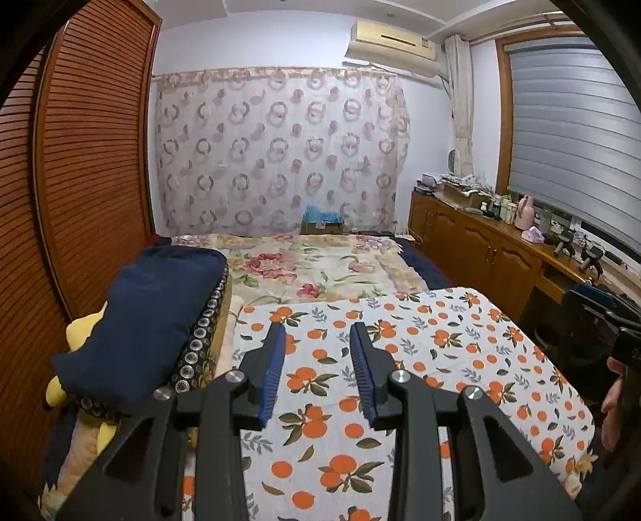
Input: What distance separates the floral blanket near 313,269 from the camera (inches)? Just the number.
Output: 46.2
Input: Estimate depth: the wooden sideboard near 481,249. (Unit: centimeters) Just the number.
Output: 140.1
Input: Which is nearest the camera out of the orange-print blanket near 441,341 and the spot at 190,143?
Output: orange-print blanket near 441,341
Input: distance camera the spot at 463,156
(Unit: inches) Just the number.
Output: 69.0
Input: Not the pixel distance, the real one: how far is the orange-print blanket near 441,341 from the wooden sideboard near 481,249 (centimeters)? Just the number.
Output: 139.3
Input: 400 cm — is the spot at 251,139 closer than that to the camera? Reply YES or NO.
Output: YES
